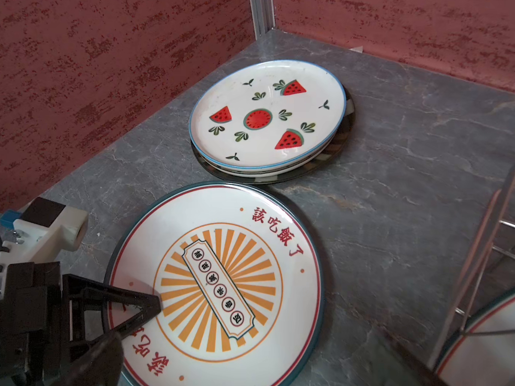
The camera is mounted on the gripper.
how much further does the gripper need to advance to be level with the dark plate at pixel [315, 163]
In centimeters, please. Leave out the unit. 21.9
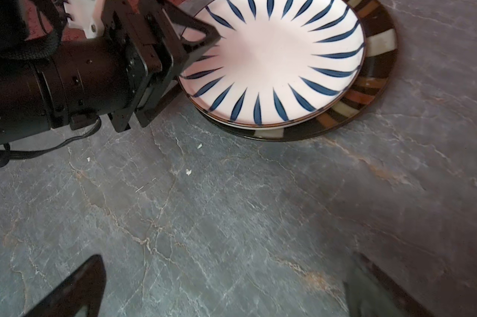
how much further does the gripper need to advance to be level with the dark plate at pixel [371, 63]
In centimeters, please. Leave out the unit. 18.1
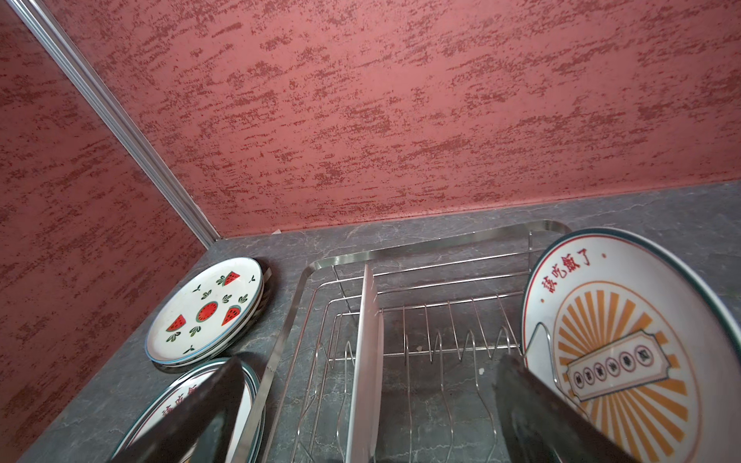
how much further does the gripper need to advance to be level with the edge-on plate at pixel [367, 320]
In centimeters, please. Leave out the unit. 7.6
